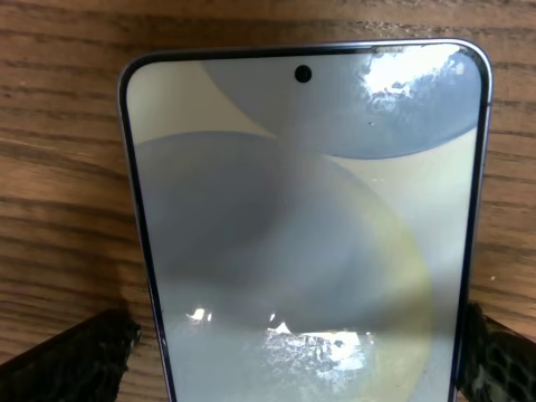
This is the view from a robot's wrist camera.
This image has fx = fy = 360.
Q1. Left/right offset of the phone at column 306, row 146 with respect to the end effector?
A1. 3 mm right

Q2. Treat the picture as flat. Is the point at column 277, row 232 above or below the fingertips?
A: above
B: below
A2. A: above

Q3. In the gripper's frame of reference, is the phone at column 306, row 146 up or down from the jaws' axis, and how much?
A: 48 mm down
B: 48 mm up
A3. B: 48 mm up

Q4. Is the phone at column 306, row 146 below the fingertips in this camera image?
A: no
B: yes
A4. A: no

